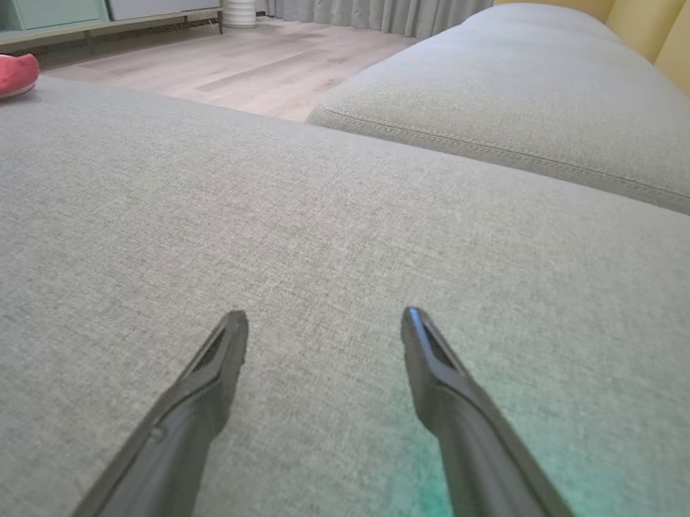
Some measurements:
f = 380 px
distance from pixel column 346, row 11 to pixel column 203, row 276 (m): 3.872
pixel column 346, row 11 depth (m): 3.383
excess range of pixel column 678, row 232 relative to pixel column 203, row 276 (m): 0.084
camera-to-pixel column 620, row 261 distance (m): 0.180
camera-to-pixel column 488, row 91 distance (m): 0.497
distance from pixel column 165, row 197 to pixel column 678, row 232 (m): 0.276
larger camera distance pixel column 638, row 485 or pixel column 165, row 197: pixel column 165, row 197
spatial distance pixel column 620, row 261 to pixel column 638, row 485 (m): 0.114
